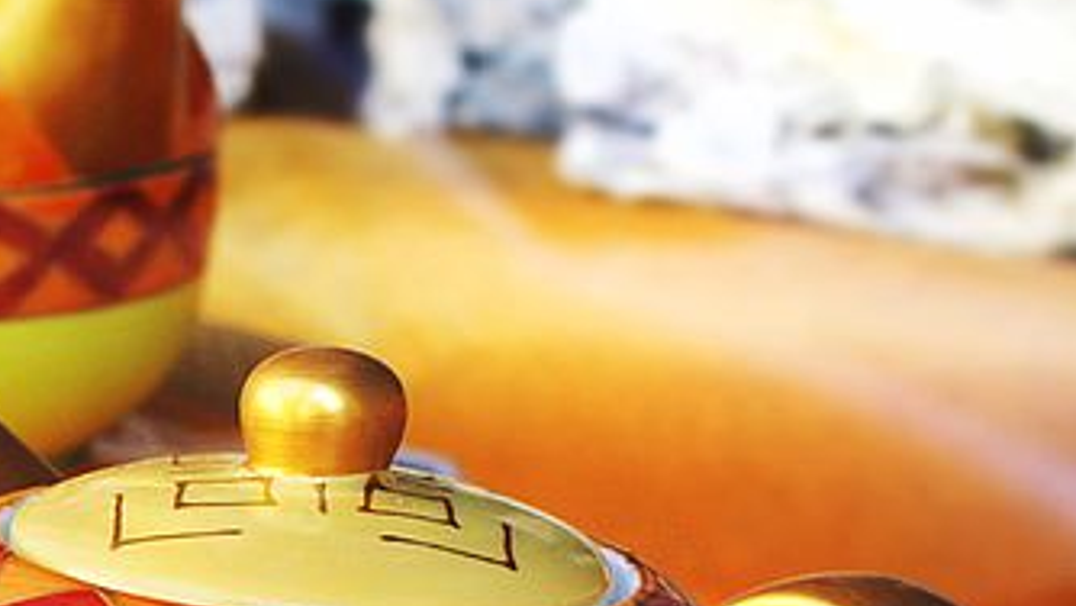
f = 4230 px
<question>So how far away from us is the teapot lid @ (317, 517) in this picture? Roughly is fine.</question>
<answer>It's about 0.55m away.</answer>
